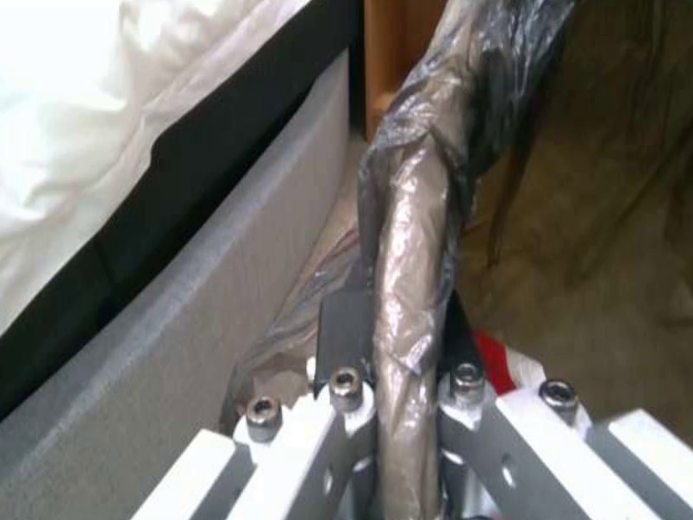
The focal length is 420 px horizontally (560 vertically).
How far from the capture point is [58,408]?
1.264 feet

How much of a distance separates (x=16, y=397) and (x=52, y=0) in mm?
260

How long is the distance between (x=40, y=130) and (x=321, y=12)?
0.575 m

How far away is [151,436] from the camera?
0.478m

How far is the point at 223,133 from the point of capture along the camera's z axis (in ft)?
1.874

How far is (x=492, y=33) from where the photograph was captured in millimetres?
125

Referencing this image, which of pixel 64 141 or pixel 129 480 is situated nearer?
pixel 64 141

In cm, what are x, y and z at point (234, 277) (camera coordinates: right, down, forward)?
(-15.3, 1.8, 57.6)

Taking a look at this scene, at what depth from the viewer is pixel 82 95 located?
1.060 feet

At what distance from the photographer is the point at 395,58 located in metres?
1.128

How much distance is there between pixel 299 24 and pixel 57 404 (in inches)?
21.22

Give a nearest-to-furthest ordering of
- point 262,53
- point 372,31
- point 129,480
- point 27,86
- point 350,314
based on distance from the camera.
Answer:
point 350,314 < point 27,86 < point 129,480 < point 262,53 < point 372,31

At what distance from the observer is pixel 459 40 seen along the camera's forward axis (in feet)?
0.410

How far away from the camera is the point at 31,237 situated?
1.023ft

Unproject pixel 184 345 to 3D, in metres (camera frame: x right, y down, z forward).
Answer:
(-0.193, 0.076, 0.501)

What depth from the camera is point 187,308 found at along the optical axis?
0.495 metres

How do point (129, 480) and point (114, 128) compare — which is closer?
point (114, 128)

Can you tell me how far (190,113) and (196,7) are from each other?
0.106m

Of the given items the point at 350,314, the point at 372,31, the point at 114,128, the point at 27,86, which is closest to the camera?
the point at 350,314

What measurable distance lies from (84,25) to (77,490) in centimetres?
31.9

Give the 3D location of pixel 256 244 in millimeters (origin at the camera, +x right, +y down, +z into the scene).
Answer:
(-131, -17, 620)

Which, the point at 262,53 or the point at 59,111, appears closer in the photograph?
the point at 59,111

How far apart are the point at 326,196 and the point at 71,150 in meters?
0.556
